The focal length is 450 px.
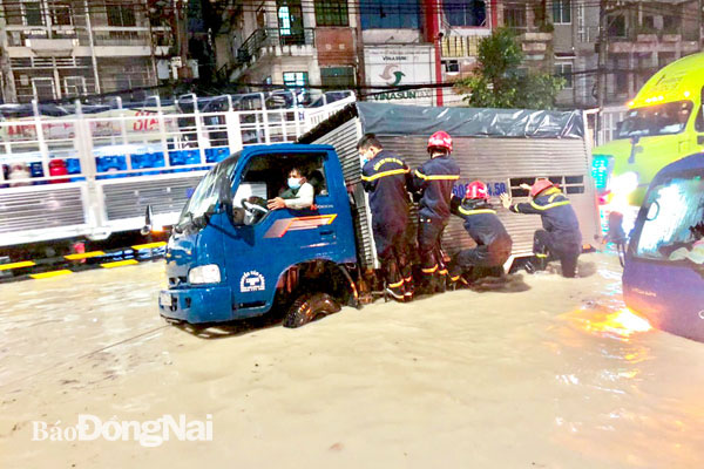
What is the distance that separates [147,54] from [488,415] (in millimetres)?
22725

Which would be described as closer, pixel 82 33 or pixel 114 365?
pixel 114 365

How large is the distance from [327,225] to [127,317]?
2846 millimetres

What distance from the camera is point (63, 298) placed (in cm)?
656

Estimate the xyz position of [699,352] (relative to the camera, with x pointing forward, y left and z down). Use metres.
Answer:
(3.28, -2.56, 0.87)

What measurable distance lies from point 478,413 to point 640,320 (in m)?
2.36

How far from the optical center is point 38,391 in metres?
3.43

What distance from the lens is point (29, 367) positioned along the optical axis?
395 cm

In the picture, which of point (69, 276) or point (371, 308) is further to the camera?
point (69, 276)

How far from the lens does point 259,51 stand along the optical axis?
796 inches

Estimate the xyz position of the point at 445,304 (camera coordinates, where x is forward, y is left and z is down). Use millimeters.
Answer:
(4969, -1038, 777)

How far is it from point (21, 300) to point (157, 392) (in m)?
4.79

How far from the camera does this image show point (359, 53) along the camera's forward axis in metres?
20.8

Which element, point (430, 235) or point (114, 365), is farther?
point (430, 235)

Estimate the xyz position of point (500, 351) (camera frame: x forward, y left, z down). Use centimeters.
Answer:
(358, -119, 94)

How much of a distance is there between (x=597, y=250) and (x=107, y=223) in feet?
27.9

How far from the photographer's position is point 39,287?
7.41m

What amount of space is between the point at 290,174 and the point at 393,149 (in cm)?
128

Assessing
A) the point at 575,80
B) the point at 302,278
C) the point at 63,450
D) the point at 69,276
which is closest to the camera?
the point at 63,450

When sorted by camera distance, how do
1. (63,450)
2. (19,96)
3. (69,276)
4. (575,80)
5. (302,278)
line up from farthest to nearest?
(575,80)
(19,96)
(69,276)
(302,278)
(63,450)

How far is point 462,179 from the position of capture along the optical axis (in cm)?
555

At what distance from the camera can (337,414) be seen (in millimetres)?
2770

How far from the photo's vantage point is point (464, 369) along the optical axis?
3275 millimetres
